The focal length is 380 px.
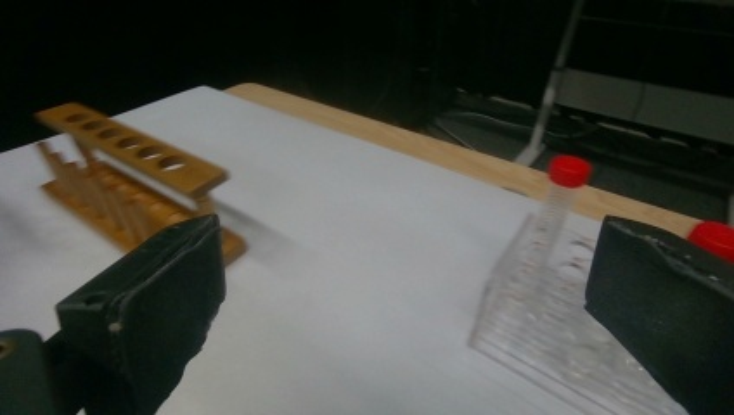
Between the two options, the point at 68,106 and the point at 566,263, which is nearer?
the point at 566,263

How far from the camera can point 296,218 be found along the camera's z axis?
377 millimetres

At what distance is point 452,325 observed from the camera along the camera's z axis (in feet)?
0.917

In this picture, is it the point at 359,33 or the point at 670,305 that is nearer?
the point at 670,305

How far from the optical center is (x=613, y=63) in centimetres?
152.7

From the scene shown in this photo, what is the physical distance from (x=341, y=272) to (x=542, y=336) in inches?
6.26

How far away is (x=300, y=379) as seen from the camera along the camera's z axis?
0.246 metres

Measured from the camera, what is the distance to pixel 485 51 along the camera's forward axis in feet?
6.660

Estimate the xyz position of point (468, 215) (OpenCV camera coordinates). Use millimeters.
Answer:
(104, 9, 383)

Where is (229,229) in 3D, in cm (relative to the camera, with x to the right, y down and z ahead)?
(-12.4, 2.0, 34.0)

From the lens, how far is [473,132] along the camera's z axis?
188.3cm

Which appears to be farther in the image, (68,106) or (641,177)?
(641,177)

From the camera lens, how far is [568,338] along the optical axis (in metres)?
0.236

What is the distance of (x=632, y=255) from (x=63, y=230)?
450 millimetres

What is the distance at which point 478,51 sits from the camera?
204.4 centimetres

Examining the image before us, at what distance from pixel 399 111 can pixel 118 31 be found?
108.9 centimetres

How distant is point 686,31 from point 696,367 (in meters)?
1.863

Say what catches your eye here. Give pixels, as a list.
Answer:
- clear rack (573,338)
